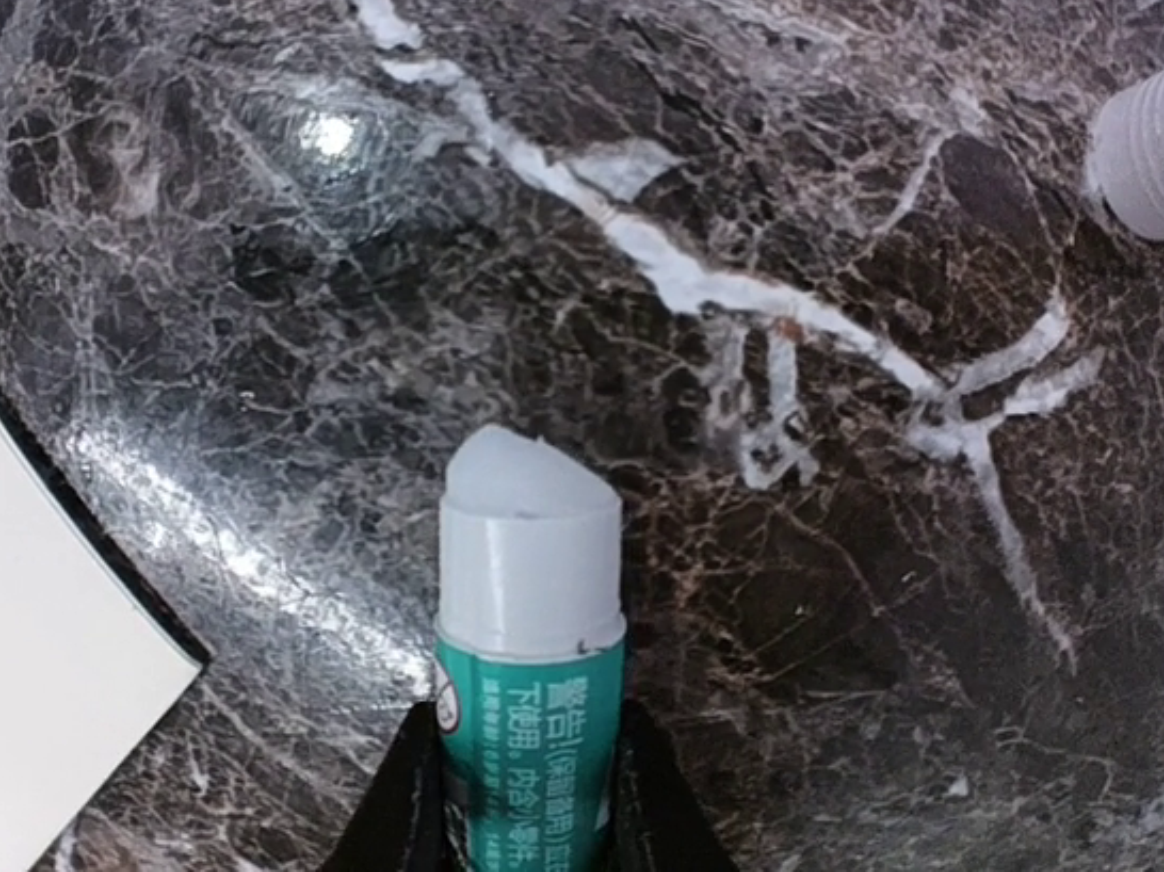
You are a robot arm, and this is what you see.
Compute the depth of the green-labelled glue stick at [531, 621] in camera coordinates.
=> 2.9 in.
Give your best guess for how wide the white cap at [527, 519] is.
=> 0.8 in.
